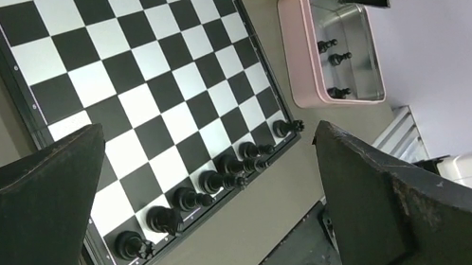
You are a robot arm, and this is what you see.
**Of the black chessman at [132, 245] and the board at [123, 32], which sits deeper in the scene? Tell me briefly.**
The board is farther.

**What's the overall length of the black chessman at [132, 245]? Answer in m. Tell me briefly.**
It's about 0.033 m long.

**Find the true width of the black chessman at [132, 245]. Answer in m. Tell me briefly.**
About 0.022 m, judging by the image.

